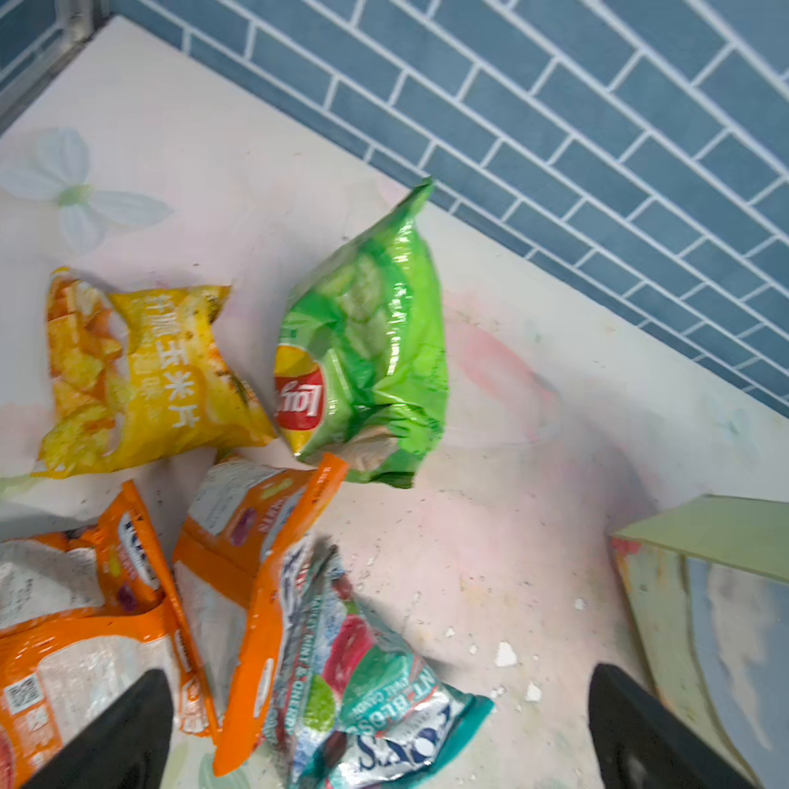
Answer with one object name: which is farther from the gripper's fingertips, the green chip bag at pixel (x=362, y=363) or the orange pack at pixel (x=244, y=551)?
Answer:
the green chip bag
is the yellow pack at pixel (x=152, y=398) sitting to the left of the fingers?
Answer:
yes
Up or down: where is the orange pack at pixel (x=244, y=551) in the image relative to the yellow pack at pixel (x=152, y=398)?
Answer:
down
